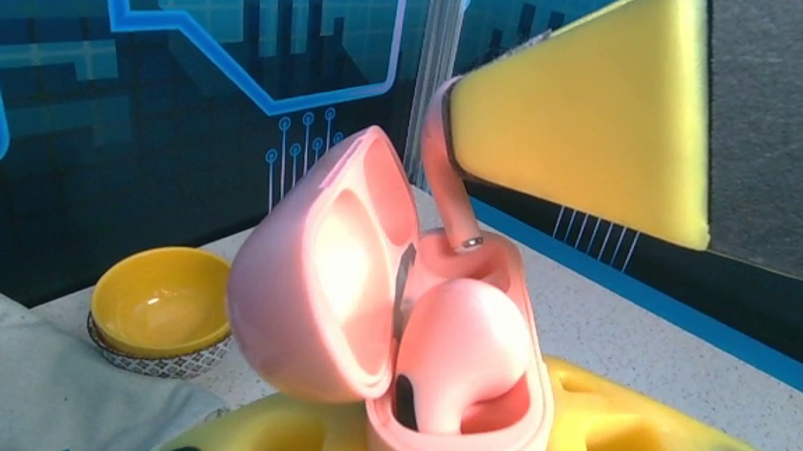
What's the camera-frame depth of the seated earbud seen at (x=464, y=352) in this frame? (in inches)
Somewhere near 2.3 in.
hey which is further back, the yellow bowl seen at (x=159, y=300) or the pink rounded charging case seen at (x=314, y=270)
The yellow bowl is further.
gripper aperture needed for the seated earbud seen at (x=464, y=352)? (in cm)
Approximately 1.4 cm.
